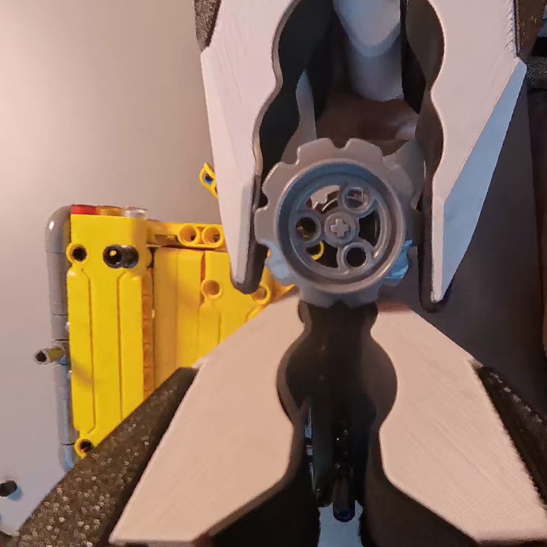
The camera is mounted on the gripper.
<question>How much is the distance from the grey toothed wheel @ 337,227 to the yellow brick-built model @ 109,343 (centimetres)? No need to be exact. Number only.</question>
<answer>8</answer>
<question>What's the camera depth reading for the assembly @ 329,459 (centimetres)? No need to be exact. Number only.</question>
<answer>12</answer>
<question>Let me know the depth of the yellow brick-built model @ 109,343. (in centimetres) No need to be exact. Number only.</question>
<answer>15</answer>
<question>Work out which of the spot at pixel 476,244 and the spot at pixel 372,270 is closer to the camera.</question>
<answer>spot at pixel 372,270</answer>
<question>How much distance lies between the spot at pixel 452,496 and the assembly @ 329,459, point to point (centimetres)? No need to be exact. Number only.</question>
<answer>6</answer>
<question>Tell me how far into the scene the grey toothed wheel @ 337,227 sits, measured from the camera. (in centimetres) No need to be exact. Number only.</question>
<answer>11</answer>
